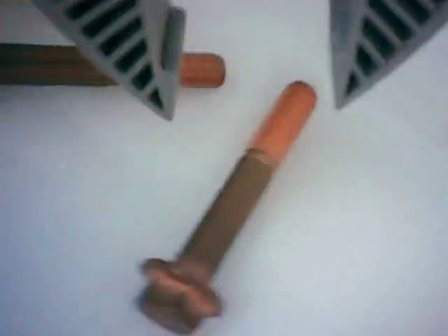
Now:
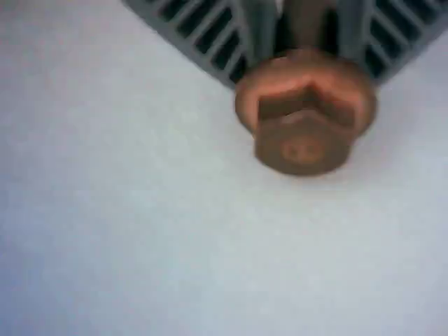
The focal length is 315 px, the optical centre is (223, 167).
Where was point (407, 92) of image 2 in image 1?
[436, 89]
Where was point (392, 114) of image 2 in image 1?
[422, 106]
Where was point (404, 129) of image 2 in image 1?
[431, 121]
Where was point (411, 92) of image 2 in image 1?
[439, 90]
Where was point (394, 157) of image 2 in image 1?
[421, 144]
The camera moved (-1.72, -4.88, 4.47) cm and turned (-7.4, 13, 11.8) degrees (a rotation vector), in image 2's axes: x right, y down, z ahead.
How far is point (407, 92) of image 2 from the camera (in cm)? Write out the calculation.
In image 1: (436, 89)
Lens distortion: small
Without the rotation = (436, 89) rotated by (7.4, -13, -11.8) degrees = (330, 23)
Disparity in x = 330 - 407 = -77 px
Pixels from centre = 330 - 223 = 107 px
Depth = (focal length * move right - pixels from centre * move ahead) / disparity = (315 * (-1.72) - 107 * 4.47) / (-77) = (-541.8 - 478.29) / (-77) = -1020.09 / (-77) = 13.2 cm
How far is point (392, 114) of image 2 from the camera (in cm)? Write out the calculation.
In image 1: (422, 106)
Lens distortion: small
Without the rotation = (422, 106) rotated by (7.4, -13, -11.8) degrees = (320, 41)
Disparity in y = 41 - 114 = -73 px
Pixels from centre = 41 - 167 = -126 px
Depth = (focal length * move down - pixels from centre * move ahead) / disparity = (315 * (-4.88) - (-126) * 4.47) / (-73) = (-1537.2 - (-563.22)) / (-73) = -973.98 / (-73) = 13.3 cm
